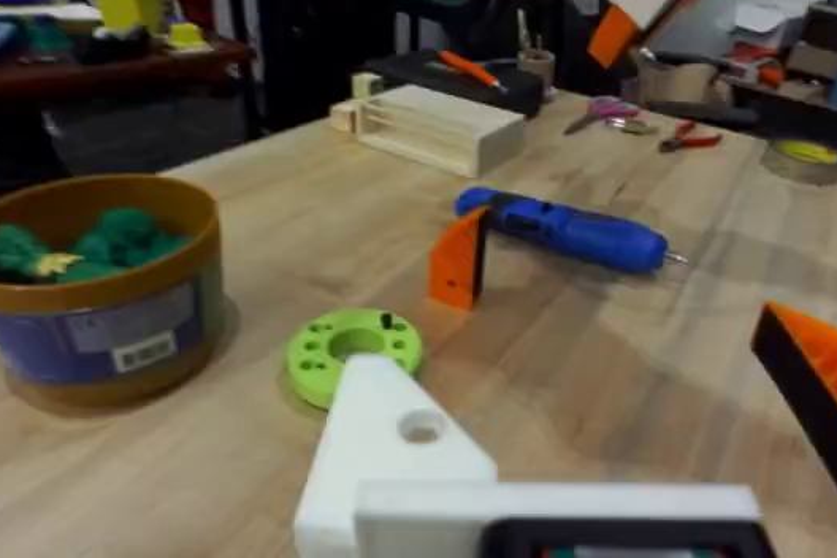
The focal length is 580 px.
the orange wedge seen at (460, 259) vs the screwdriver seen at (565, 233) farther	screwdriver
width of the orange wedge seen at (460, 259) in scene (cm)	4.3
